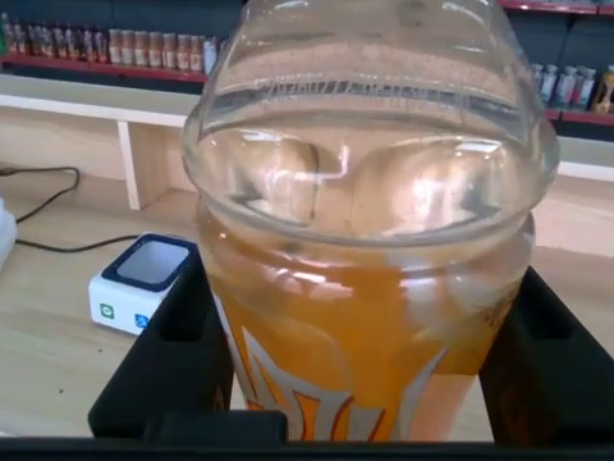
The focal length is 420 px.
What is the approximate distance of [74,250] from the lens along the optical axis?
59.7cm

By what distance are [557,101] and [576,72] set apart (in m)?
0.130

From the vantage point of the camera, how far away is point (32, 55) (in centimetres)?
225.0

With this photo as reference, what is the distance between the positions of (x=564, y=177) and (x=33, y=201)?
0.845 meters

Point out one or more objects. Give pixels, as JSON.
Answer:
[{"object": "bottle", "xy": [358, 256]}]

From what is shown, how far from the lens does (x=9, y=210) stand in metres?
0.690

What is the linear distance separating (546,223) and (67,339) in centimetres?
66.3

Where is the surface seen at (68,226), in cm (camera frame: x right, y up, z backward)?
(-36.6, 0.7, -65.2)

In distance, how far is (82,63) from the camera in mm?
2224

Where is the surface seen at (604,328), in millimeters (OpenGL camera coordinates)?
(366, -121, -504)

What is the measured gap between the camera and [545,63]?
1.883 metres

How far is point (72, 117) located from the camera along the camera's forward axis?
0.767 m

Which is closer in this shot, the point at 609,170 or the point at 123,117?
the point at 609,170

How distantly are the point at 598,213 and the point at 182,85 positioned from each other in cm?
213.8

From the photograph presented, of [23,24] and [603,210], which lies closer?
[603,210]

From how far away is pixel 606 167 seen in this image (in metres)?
0.513

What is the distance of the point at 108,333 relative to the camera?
460mm

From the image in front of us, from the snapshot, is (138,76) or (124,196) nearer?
(124,196)
